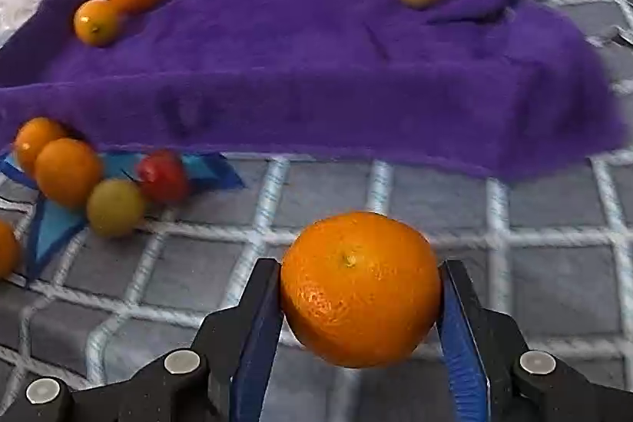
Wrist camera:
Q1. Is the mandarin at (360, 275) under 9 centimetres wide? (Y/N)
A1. Y

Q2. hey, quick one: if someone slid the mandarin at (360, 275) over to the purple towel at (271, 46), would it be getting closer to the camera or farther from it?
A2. farther

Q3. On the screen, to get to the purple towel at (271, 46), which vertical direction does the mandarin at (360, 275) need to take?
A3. up

